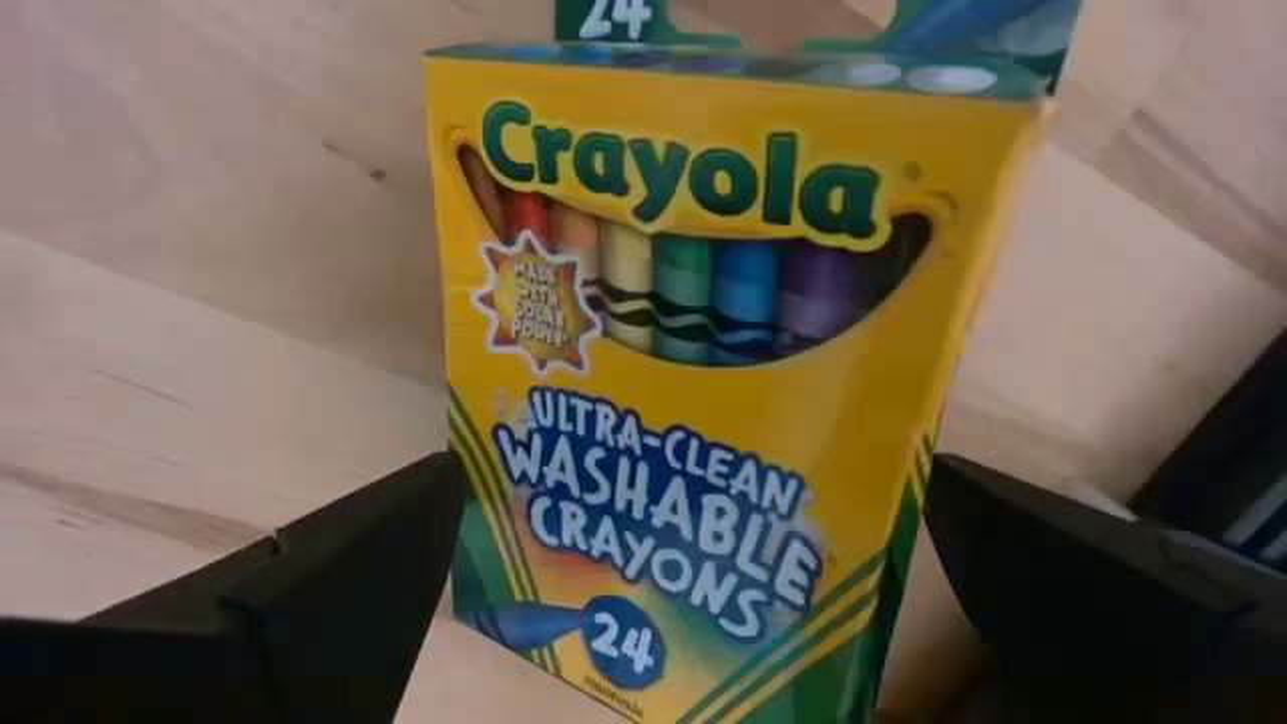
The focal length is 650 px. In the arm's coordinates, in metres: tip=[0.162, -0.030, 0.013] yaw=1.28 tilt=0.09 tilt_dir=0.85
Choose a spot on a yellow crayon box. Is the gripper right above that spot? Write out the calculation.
Yellow crayon box: pixel (704, 383)
Spot straight below the gripper: (702, 478)
Error right in the picture ≈ -0.003 m
Error up in the picture ≈ 0.025 m
Picture right, in the arm's axes = (cos(yaw), sin(yaw)) = (cos(1.28), sin(1.28)) = (0.287, 0.958)
Picture up, in the arm's axes = (-sin(yaw), cos(yaw)) = (-0.958, 0.287)
Move = error right · picture right + error up · picture up = -0.003 · (0.287, 0.958) + 0.025 · (-0.958, 0.287) = (-0.025, 0.004) m
New position = tip + move = (0.162, -0.030) + (-0.025, 0.004) = (0.137, -0.026) m
Length of the move = √((-0.025)² + 0.004²) = 0.025 m
Lined up (within 0.02 m)? 0.025 ≥ 0.02, so no
